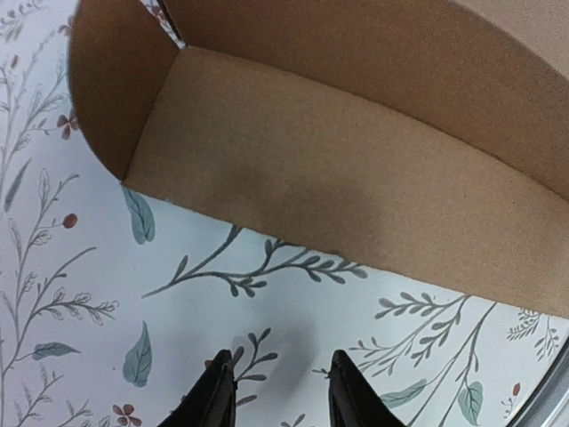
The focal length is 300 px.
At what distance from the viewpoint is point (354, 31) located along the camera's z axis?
70 mm

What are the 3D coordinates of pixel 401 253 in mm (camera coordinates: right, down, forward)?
(45, 17, 107)

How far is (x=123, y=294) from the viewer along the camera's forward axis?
0.10 metres

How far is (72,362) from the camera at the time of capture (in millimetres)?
103

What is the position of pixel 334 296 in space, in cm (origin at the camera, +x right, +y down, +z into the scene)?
(1.9, 3.2, 10.7)

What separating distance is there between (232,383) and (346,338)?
0.149ft

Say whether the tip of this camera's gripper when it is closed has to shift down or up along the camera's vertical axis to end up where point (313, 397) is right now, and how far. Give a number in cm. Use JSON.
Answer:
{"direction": "down", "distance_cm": 2.3}

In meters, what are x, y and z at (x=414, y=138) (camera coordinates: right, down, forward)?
(0.051, -0.027, 0.106)

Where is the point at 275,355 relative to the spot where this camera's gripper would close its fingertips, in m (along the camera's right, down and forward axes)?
(-0.003, 0.003, 0.013)

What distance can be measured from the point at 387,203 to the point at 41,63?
0.560ft

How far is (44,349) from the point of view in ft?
0.34

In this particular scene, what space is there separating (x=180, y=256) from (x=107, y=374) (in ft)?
0.22

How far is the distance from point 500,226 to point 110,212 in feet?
0.53

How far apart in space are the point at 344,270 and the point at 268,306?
31 mm

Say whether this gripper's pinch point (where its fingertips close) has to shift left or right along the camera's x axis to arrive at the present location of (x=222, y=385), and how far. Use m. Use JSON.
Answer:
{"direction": "left", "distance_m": 0.018}

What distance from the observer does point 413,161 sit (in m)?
0.11

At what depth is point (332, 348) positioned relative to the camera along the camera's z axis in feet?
0.35

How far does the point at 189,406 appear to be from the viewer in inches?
2.37

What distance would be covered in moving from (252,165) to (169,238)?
40mm

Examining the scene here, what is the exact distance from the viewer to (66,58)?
0.10 metres

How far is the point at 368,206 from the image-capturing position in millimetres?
107

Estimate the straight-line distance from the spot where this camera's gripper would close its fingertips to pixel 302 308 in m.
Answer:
0.02
